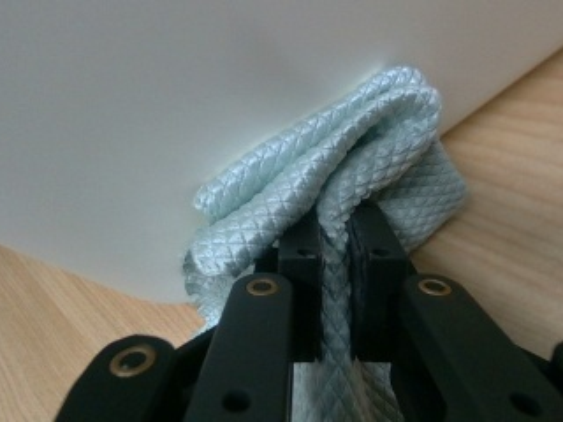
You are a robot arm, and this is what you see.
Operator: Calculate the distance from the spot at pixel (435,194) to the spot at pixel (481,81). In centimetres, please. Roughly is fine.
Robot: ~6 cm.
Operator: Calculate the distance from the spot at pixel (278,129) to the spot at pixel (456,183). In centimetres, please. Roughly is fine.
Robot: ~5 cm.
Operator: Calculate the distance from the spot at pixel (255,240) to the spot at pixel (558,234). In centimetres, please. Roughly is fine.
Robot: ~9 cm.
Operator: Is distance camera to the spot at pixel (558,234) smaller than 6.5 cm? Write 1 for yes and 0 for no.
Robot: 0
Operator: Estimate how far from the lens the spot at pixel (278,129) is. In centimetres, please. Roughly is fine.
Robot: ~10 cm.
